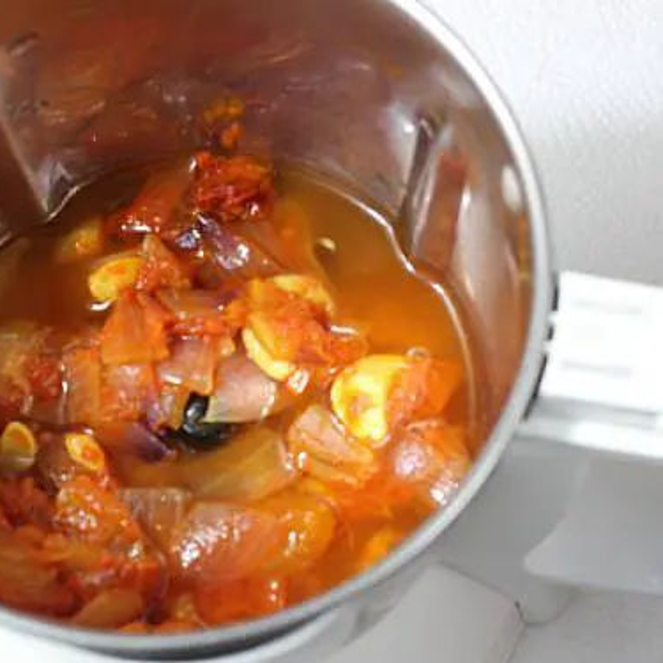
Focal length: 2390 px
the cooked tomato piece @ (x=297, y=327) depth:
359 mm
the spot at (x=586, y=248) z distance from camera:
388 mm
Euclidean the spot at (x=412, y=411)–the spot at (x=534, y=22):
83 mm
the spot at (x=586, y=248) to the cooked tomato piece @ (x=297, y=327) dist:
58 mm
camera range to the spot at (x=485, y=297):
354 mm
